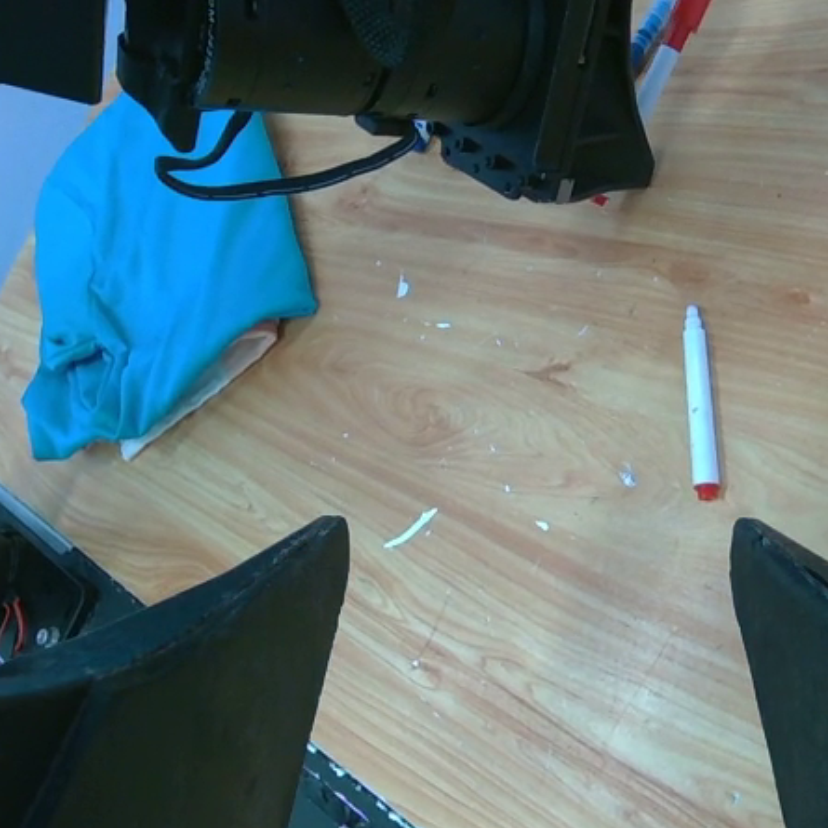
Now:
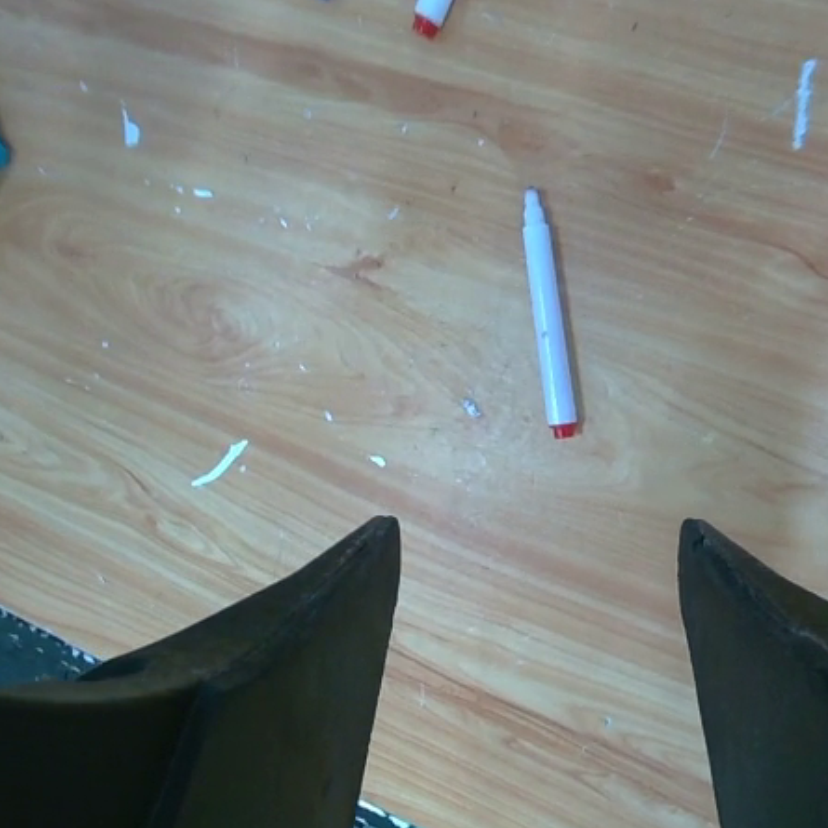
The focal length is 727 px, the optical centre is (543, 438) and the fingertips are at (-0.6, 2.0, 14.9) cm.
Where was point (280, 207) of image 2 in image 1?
[497, 331]
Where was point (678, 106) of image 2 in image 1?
[813, 244]
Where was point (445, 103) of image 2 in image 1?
[632, 254]
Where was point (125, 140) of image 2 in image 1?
[397, 293]
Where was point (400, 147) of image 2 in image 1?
[594, 286]
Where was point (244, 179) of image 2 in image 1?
[475, 314]
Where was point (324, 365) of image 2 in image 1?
[510, 446]
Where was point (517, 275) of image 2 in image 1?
[677, 372]
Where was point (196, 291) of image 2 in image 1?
[422, 393]
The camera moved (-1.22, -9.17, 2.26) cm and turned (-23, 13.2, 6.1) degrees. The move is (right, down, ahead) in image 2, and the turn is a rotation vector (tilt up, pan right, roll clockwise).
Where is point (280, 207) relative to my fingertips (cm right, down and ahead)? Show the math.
Match in image 1: (497, 331)
Lens distortion: small
Corrected for the turn = (497, 331) rotated by (23, -13.2, -6.1) degrees = (267, -3)
Disparity in y = -3 − 207 = -210 px
Pixels from centre = -3 − 438 = -441 px
Depth = (focal length × move down − pixels from centre × move ahead) ÷ disparity = (727 × (-9.17) − (-441) × 2.26) ÷ (-210) = (-6666.59 − (-996.66)) ÷ (-210) = -5669.93 ÷ (-210) = 27.0 cm
Right of the camera ≈ -9.9 cm
Down from the camera ≈ -8.7 cm
From the fingertips = (right, down, depth) − fingertips = (-9.9, -8.7, 27.0) − (-0.6, 2.0, 14.9) = (-9.3, -10.7, 12.1) cm
Is that point where the fingertips would close? no
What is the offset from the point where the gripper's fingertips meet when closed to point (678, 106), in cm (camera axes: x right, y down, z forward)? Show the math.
Match in image 1: (813, 244)
Lens distortion: small
Corrected for the turn = (813, 244) rotated by (23, -13.2, -6.1) degrees = (629, -129)
Disparity in y = -129 − 106 = -235 px
Pixels from centre = -129 − 438 = -567 px
Depth = (focal length × move down − pixels from centre × move ahead) ÷ disparity = (727 × (-9.17) − (-567) × 2.26) ÷ (-235) = (-6666.59 − (-1281.42)) ÷ (-235) = -5385.17 ÷ (-235) = 22.9 cm
Right of the camera = (x − centre x) × depth ÷ focal length = (678 − 543) × 22.9 ÷ 727 = 4.3 cm
Down from the camera = (y − centre y) × depth ÷ focal length = (106 − 438) × 22.9 ÷ 727 = -10.5 cm
From the fingertips = (right, down, depth) − fingertips = (4.3, -10.5, 22.9) − (-0.6, 2.0, 14.9) = (4.9, -12.5, 8.0) cm
Is that point where the fingertips would close? no
